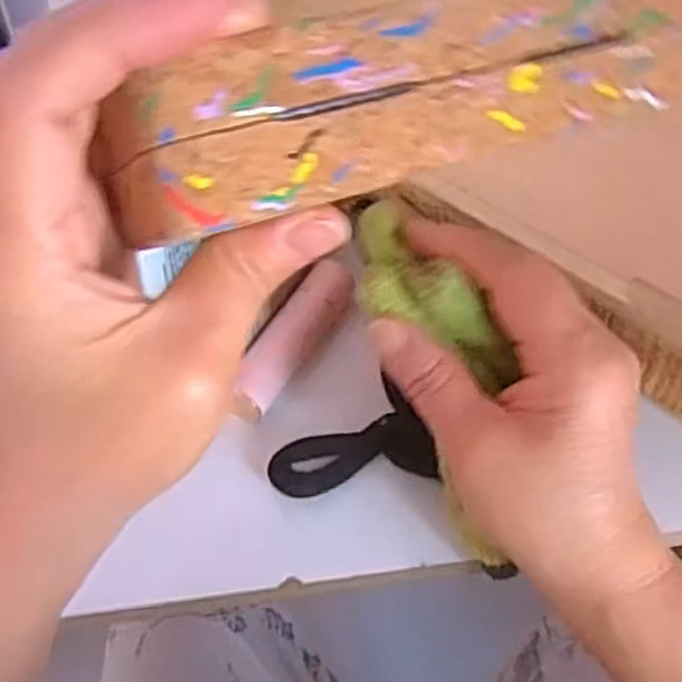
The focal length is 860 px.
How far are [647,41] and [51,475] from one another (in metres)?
0.19

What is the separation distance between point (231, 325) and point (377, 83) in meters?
0.07

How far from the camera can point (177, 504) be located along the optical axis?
0.33 m

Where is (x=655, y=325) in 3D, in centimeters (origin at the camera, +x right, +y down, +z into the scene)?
(11.5, -0.6, 31.9)

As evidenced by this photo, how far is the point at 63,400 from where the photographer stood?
18.8 centimetres

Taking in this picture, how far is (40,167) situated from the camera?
0.16 m

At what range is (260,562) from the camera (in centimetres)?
34.0

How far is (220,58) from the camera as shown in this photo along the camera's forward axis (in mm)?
183

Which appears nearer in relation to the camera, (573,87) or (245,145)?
(245,145)

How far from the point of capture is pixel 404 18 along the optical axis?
202 millimetres

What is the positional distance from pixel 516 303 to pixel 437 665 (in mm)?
785

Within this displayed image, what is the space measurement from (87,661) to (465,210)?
45.3cm

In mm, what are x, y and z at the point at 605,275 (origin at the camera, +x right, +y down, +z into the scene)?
(98, -24, 321)

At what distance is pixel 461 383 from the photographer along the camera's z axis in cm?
28.9

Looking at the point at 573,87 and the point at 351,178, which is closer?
the point at 351,178

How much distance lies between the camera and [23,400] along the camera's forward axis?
0.622 ft

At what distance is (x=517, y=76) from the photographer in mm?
216

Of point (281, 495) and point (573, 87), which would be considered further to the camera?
point (281, 495)

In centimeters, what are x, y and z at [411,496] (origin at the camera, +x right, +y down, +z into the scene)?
(2.8, 6.2, 34.9)

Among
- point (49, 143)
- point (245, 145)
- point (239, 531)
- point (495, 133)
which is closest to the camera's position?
point (49, 143)

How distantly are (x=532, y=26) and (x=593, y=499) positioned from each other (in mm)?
146

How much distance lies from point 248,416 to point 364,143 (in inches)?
6.81

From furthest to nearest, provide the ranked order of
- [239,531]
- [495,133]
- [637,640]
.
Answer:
[239,531], [637,640], [495,133]
